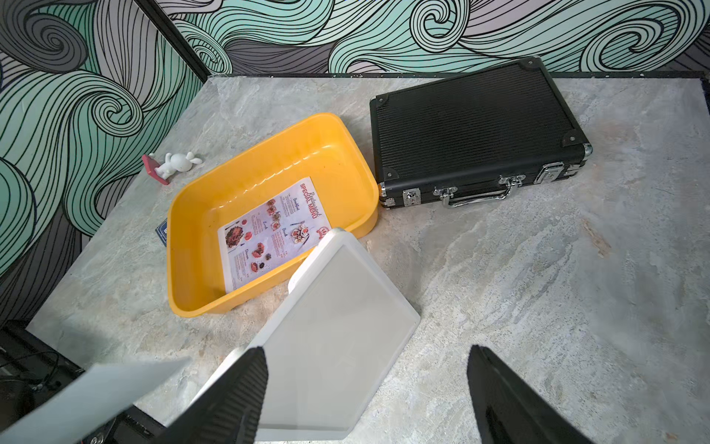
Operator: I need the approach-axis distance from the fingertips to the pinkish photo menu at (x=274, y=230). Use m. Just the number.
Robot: 0.34
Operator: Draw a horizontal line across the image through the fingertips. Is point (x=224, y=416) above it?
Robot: no
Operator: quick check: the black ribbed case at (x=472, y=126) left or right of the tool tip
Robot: right
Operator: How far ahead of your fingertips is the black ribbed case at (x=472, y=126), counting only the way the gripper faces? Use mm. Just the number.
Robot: 348
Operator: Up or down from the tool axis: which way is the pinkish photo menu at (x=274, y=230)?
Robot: down
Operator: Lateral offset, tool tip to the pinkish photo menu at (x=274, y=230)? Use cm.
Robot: left 16
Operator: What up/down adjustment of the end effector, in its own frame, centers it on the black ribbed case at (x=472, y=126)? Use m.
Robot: up 0.04
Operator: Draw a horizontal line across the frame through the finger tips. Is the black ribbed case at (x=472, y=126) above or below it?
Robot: above
